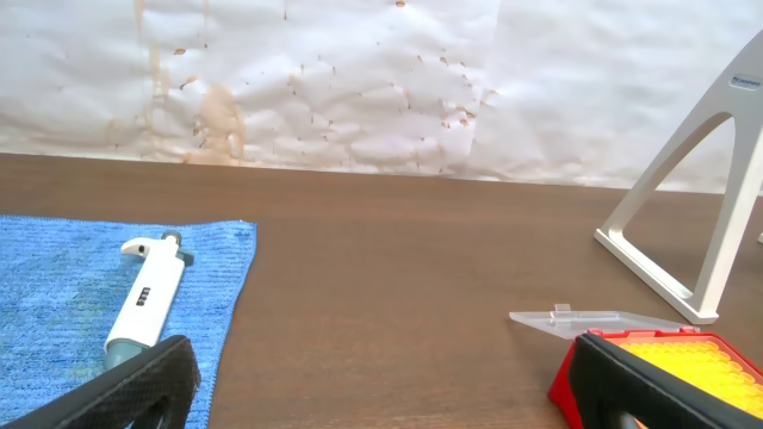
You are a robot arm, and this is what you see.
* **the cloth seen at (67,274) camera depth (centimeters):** 34
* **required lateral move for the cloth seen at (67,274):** left
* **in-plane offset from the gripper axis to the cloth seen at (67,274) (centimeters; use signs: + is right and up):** (-29, -13)
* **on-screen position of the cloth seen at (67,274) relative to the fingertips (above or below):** above
